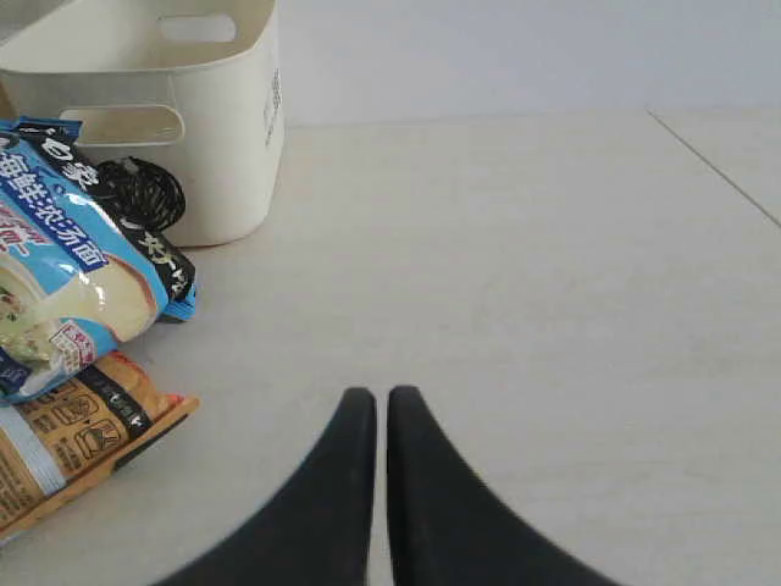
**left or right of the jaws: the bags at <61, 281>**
Hmm, left.

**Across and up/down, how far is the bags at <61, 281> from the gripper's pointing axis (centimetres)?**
The gripper should go 17 centimetres to the left and 5 centimetres down.

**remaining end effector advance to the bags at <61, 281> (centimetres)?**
That'd be 19 centimetres.

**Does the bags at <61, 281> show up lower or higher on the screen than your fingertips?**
The bags at <61, 281> is higher in the picture.

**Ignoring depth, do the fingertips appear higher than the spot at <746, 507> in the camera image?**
Yes.

